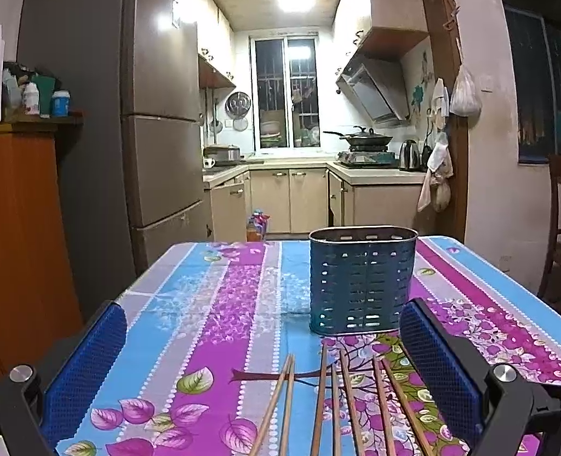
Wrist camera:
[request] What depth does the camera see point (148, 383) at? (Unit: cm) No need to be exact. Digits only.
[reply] 35
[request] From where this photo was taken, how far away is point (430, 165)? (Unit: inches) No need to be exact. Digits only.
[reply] 65
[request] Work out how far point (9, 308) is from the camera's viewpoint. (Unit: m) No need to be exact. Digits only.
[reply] 0.65
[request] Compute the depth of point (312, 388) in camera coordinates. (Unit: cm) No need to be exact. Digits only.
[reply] 35
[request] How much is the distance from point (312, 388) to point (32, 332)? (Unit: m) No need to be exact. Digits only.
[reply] 0.83
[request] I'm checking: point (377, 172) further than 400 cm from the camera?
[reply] No.
